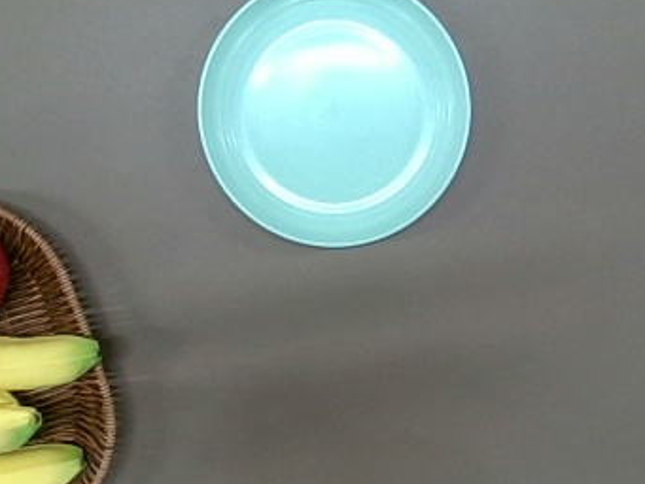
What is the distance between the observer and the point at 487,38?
0.545 metres

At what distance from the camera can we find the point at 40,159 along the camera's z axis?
1.847ft

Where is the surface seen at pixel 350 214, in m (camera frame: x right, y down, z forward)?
(0.021, -0.021, 0.554)

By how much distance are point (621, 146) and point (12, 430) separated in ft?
1.622

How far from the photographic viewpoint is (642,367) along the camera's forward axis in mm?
577

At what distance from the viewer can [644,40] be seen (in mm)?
542

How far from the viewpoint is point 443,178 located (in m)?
0.541

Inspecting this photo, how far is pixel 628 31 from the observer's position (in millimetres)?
542

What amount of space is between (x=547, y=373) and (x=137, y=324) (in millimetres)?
327

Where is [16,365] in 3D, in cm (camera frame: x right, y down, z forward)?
(-22.0, 8.9, 52.3)

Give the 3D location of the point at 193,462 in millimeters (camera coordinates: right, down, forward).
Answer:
(-104, 179, 595)

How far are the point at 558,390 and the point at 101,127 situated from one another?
41.2 cm

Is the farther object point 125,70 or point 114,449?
point 114,449

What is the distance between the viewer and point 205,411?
0.588m

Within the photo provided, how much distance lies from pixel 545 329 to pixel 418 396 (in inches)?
4.42

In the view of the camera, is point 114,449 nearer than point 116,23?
No

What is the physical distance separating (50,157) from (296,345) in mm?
239

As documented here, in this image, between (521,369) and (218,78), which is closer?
(218,78)

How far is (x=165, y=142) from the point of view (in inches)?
22.03

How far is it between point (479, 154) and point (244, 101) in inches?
7.13

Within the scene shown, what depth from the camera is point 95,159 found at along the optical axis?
0.562 metres
